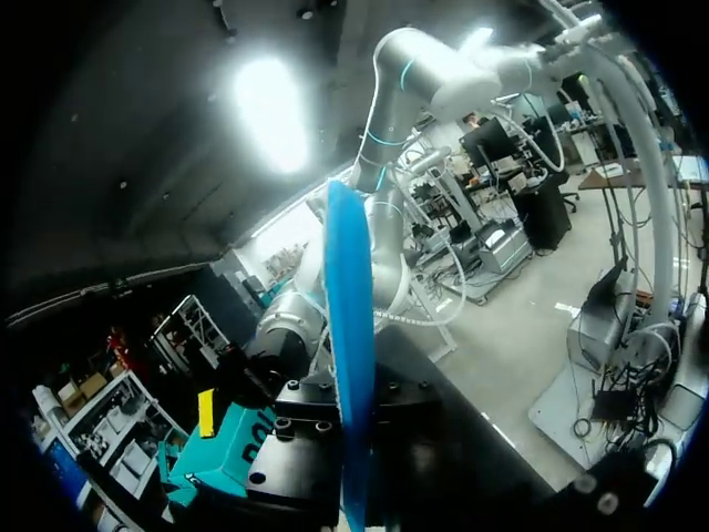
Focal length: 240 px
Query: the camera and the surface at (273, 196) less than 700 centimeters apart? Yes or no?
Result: yes
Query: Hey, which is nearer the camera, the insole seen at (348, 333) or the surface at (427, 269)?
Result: the insole seen at (348, 333)
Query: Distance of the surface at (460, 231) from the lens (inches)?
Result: approx. 81.4 inches
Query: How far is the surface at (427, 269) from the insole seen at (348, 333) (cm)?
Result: approx. 265.3 centimeters
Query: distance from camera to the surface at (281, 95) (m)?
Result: approx. 1.921 meters
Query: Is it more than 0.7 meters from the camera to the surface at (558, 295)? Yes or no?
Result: yes
